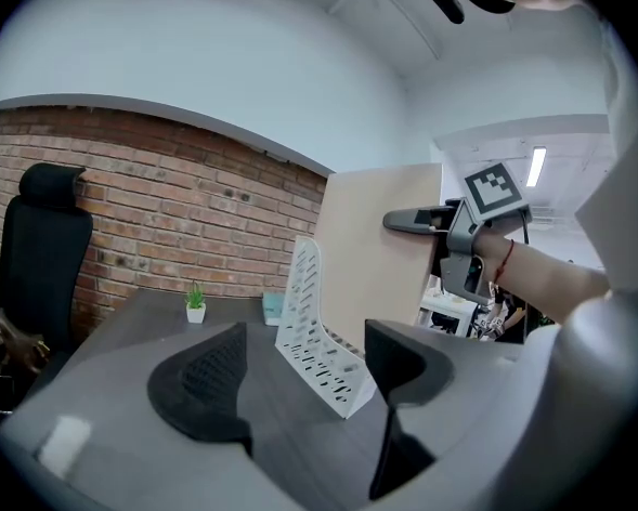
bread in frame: No
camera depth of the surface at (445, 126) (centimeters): 96.6
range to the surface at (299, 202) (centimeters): 79.1
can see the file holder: Yes
